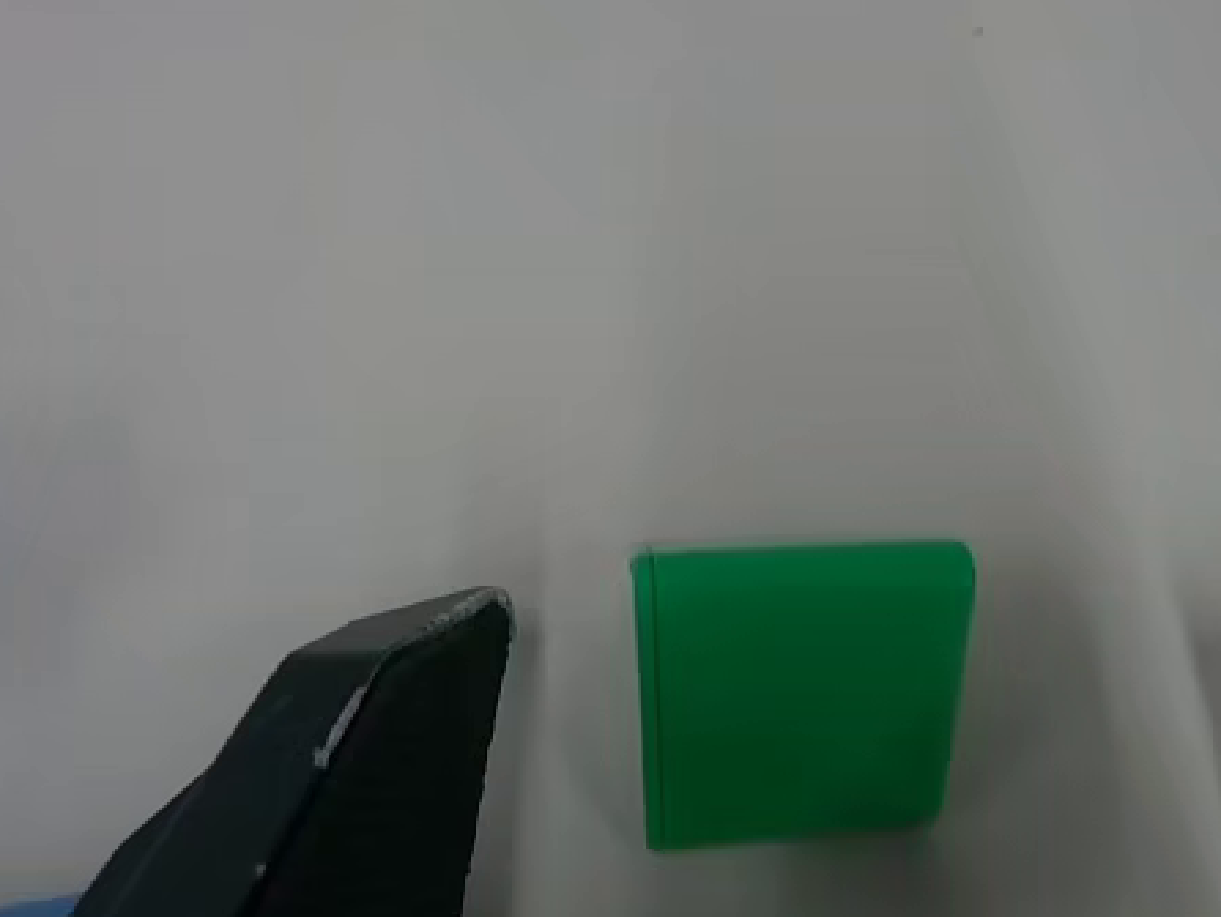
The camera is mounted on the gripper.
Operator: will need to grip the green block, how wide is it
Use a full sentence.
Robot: The span of the green block from edge to edge is 0.031 metres.
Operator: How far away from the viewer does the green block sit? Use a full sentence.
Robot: The distance from the camera to the green block comes out to 0.100 metres.
